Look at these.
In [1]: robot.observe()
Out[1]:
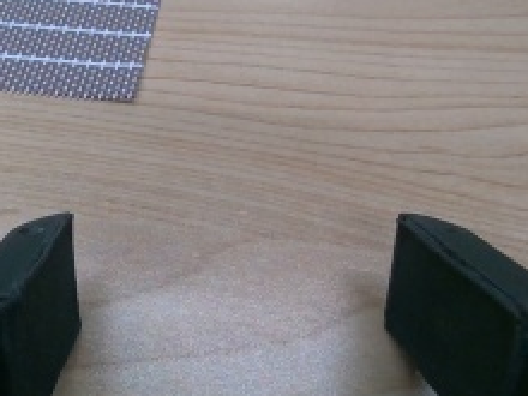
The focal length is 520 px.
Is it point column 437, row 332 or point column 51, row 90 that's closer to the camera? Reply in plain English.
In the depth comparison of point column 437, row 332 and point column 51, row 90, the closer one is point column 437, row 332.
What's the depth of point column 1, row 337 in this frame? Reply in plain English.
Point column 1, row 337 sits 0.06 m from the camera.
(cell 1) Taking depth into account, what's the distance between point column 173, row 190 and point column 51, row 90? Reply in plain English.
Between point column 173, row 190 and point column 51, row 90, the distance is 0.05 m.
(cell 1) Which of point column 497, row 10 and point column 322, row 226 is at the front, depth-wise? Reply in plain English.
Weighing point column 497, row 10 against point column 322, row 226 for camera distance, the nearer is point column 322, row 226.
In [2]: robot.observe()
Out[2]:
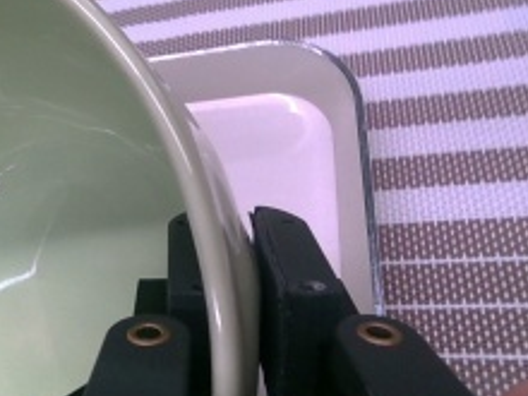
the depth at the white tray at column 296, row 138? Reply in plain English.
The white tray at column 296, row 138 lies at roughly 0.17 m from the camera.
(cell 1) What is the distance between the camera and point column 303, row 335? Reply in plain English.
The camera depth at point column 303, row 335 is 0.11 m.
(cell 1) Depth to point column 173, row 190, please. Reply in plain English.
Seen from the camera, point column 173, row 190 lies at a depth of 0.12 m.
